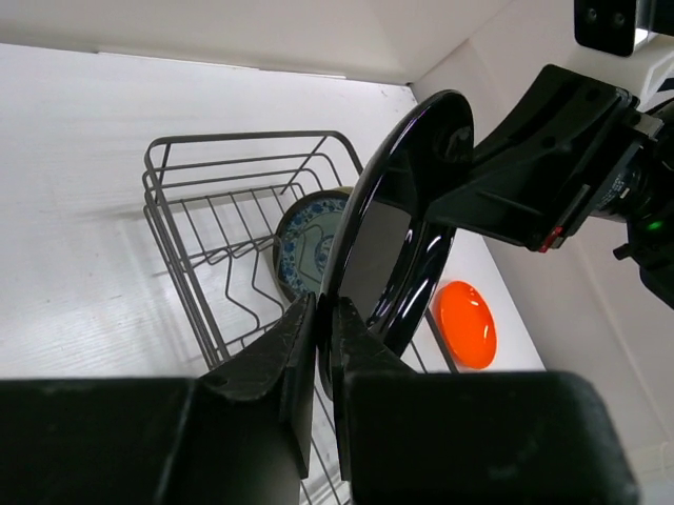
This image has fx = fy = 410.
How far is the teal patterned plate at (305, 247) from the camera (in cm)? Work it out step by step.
Physical size ~ 13.1 cm
Edge pixels: (286, 296), (319, 192)
Size in the image = sqrt((319 - 286)**2 + (296 - 192)**2) = 109 px
Distance from the camera = focal length * physical size / size in the image = 410 * 13.1 / 109 = 49.3 cm
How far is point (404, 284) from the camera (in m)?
0.239
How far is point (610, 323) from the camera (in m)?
0.788
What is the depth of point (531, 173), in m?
0.236
